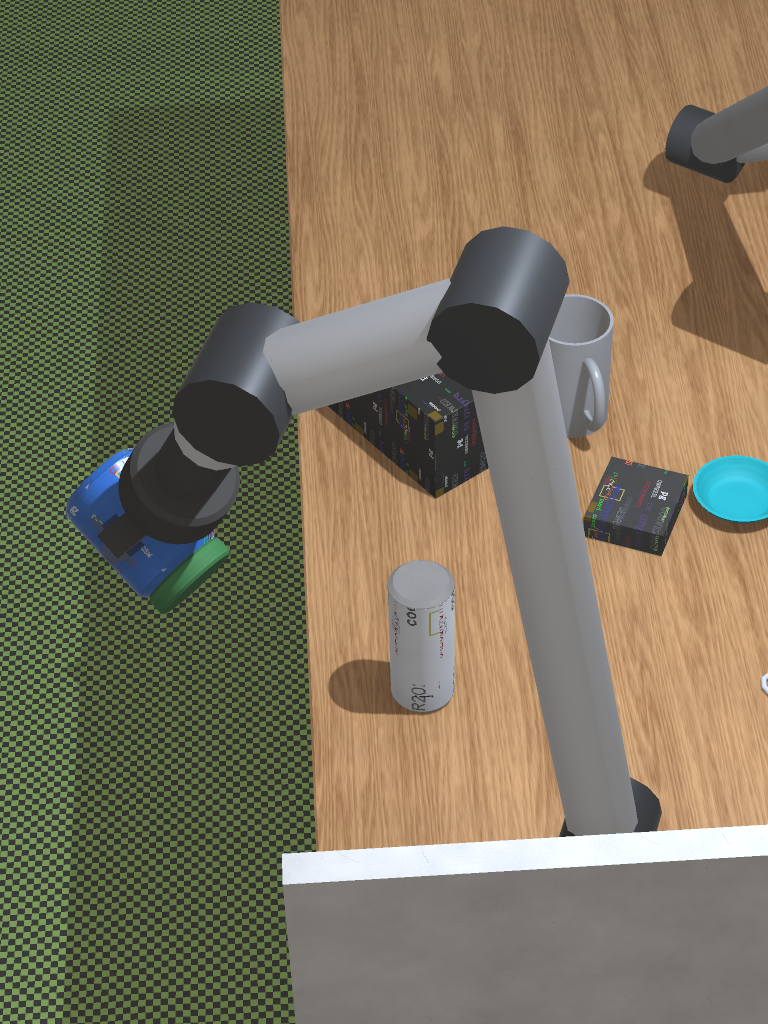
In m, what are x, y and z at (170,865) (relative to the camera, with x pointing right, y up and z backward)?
(-0.251, -0.416, -2.657)

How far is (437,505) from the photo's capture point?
2.040 m

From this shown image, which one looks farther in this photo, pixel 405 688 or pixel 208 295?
pixel 208 295

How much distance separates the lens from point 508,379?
4.242ft

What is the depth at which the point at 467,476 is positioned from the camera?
80.98 inches

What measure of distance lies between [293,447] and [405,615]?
139.4 centimetres

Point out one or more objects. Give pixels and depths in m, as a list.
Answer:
- bowl [734,488]: 2.041 m
- mug [582,362]: 2.034 m

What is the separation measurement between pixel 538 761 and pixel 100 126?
2147 millimetres

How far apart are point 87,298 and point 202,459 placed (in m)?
2.073

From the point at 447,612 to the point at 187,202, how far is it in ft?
6.222

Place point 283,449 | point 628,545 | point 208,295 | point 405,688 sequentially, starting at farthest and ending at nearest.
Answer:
point 208,295, point 283,449, point 628,545, point 405,688

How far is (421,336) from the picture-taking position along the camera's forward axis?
129.1cm

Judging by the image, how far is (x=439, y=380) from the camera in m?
2.016

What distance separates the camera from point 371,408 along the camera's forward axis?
2065 millimetres

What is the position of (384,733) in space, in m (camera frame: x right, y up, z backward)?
(0.000, -0.182, -1.853)

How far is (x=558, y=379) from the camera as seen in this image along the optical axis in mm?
2051

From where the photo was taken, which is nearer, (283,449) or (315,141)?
(315,141)

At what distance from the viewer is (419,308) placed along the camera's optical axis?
129.3 cm
